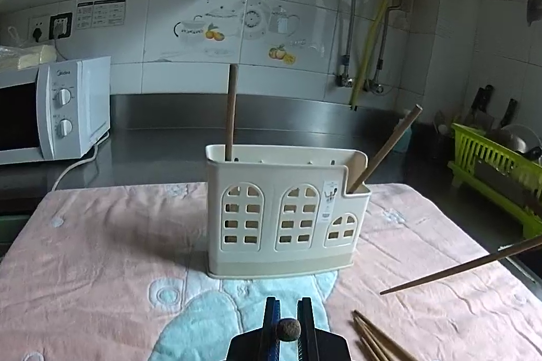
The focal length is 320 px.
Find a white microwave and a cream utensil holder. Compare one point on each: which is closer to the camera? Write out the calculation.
White microwave: at (32, 117), depth: about 55.6 cm
Cream utensil holder: at (288, 216), depth: about 35.4 cm
Depths: 35.4 < 55.6
Answer: cream utensil holder
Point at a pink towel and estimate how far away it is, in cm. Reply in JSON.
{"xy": [79, 305], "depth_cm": 28.8}
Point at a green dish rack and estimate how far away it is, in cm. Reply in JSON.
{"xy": [517, 181], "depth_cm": 65.3}
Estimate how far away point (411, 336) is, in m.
0.327
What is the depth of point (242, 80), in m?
1.033
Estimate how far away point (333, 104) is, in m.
1.155
